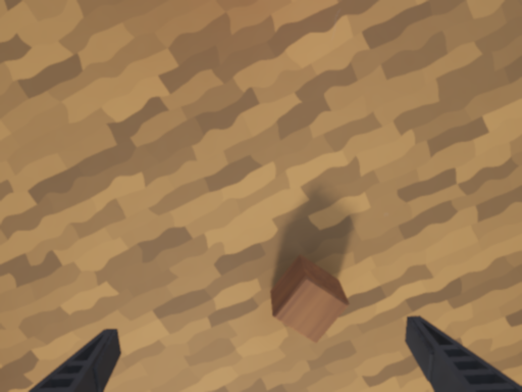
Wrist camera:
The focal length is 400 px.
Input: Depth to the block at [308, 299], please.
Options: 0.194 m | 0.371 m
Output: 0.194 m
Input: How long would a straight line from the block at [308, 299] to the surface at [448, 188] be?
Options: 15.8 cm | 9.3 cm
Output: 9.3 cm
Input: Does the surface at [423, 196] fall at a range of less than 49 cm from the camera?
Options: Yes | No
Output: Yes
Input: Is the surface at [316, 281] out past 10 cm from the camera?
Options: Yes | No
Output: Yes
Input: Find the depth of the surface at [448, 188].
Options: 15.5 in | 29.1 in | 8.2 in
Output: 8.2 in
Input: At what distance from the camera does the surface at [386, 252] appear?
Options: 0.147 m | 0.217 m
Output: 0.217 m
